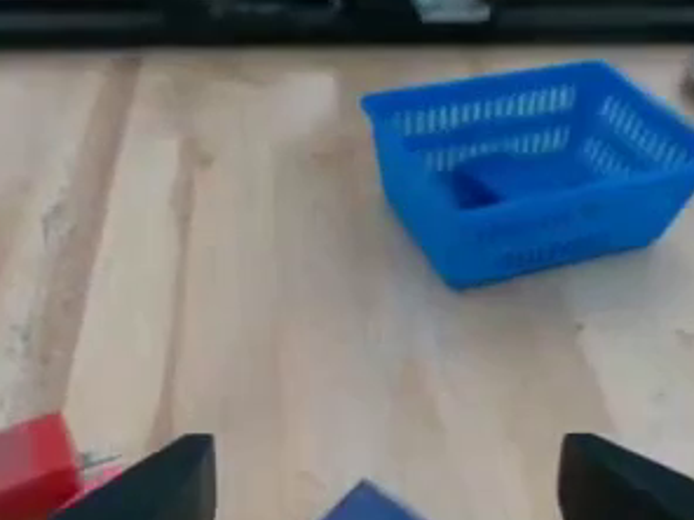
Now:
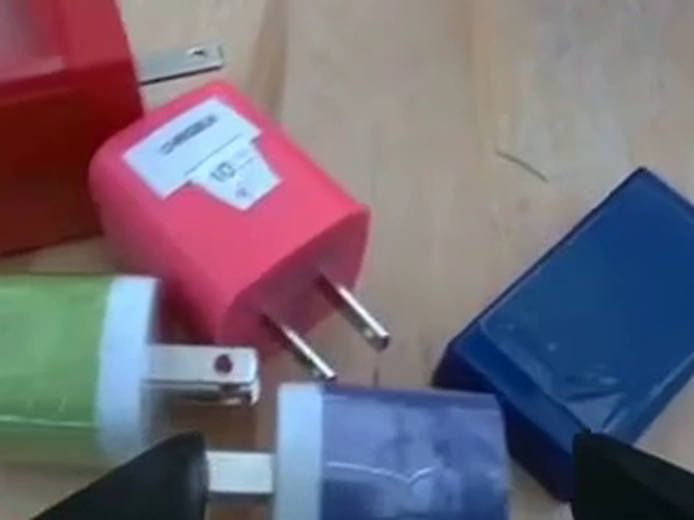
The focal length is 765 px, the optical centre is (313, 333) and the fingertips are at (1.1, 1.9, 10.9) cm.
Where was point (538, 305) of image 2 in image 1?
out of view
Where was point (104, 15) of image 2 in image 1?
[60, 443]
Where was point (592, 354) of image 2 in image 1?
out of view
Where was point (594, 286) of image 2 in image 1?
out of view
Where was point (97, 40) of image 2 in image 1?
[56, 458]
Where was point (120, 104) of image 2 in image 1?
[68, 486]
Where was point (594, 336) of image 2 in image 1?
out of view
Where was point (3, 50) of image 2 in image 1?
[10, 468]
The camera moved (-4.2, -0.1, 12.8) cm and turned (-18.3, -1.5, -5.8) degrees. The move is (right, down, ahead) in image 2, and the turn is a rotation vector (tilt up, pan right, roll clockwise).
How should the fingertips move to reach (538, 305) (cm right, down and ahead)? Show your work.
Same point in image 1: out of view, so can't triangulate
Estimated depth ≈ 13.6 cm
Right of the camera = (x − centre x) × depth / focal length = (538 − 313) × 13.6 / 765 = 4.0 cm
Down from the camera = (y − centre y) × depth / focal length = (305 − 333) × 13.6 / 765 = -0.5 cm
Offset = (right, down, depth) − fingertips = (4.0, -0.5, 13.6) − (1.1, 1.9, 10.9) = (2.9, -2.4, 2.7) cm
Between the fingers? no
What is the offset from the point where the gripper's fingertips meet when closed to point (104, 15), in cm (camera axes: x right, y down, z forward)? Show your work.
Same point in image 1: (60, 443)
Lens distortion: small
Corrected for the turn = (60, 443) rotated by (18.3, 1.5, 5.8) degrees = (82, 172)
Shift in y = 172 − 15 = 157 px
Pixels from centre = 172 − 333 = -161 px
Depth = (focal length × move down − pixels from centre × move ahead) / shift = (765 × (-0.1) − (-161) × 12.8) / 157 = (-76.5 − (-2060.8)) / 157 = 1984.3 / 157 = 12.6 cm
Right of the camera = (x − centre x) × depth / focal length = (104 − 313) × 12.6 / 765 = -3.4 cm
Down from the camera = (y − centre y) × depth / focal length = (15 − 333) × 12.6 / 765 = -5.2 cm
Offset = (right, down, depth) − fingertips = (-3.4, -5.2, 12.6) − (1.1, 1.9, 10.9) = (-4.5, -7.1, 1.7) cm
Between the fingers? no
